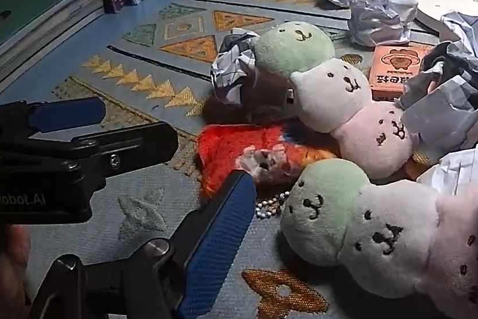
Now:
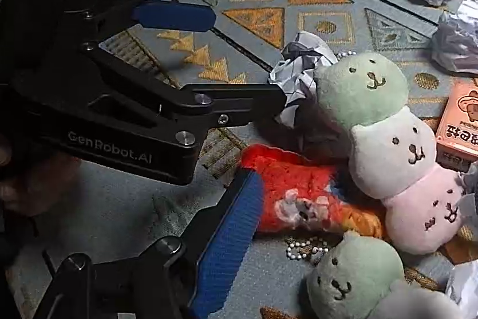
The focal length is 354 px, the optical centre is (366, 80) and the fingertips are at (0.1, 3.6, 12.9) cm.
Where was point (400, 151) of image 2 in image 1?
[336, 82]
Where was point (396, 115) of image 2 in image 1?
[328, 61]
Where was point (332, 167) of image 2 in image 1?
[281, 124]
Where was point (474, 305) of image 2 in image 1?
[447, 191]
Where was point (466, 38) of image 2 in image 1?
[376, 11]
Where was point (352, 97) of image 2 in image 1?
[286, 48]
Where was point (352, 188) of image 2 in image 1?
[303, 131]
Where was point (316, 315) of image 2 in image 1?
[298, 255]
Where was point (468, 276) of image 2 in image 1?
[433, 172]
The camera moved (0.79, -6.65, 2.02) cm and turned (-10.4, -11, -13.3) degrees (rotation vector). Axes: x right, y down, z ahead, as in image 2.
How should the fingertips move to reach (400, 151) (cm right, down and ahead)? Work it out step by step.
Same point in image 1: (336, 82)
Lens distortion: small
With the camera's turn undone = (336, 82) rotated by (10.4, 11, 13.3) degrees = (412, 18)
Shift in y = 18 - 151 = -133 px
Pixels from centre = 18 - 80 = -62 px
Depth = (focal length * move down - pixels from centre * move ahead) / shift = (354 * (-6.65) - (-62) * 2.02) / (-133) = (-2354.1 - (-125.24)) / (-133) = -2228.86 / (-133) = 16.8 cm
Right of the camera = (x - centre x) * depth / focal length = (400 - 366) * 16.8 / 354 = 1.6 cm
Down from the camera = (y - centre y) * depth / focal length = (151 - 80) * 16.8 / 354 = 3.4 cm
From the fingertips = (right, down, depth) - fingertips = (1.6, 3.4, 16.8) - (0.1, 3.6, 12.9) = (1.5, -0.2, 3.9) cm
Would closing now pinch that exact spot? no
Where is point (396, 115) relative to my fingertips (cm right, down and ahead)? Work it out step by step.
Same point in image 1: (328, 61)
Lens distortion: small
With the camera's turn undone = (328, 61) rotated by (10.4, 11, 13.3) degrees = (409, -5)
Shift in y = -5 - 115 = -120 px
Pixels from centre = -5 - 80 = -85 px
Depth = (focal length * move down - pixels from centre * move ahead) / shift = (354 * (-6.65) - (-85) * 2.02) / (-120) = (-2354.1 - (-171.7)) / (-120) = -2182.4 / (-120) = 18.2 cm
Right of the camera = (x - centre x) * depth / focal length = (396 - 366) * 18.2 / 354 = 1.5 cm
Down from the camera = (y - centre y) * depth / focal length = (115 - 80) * 18.2 / 354 = 1.8 cm
From the fingertips = (right, down, depth) - fingertips = (1.5, 1.8, 18.2) - (0.1, 3.6, 12.9) = (1.4, -1.8, 5.3) cm
Would closing now pinch that exact spot? no
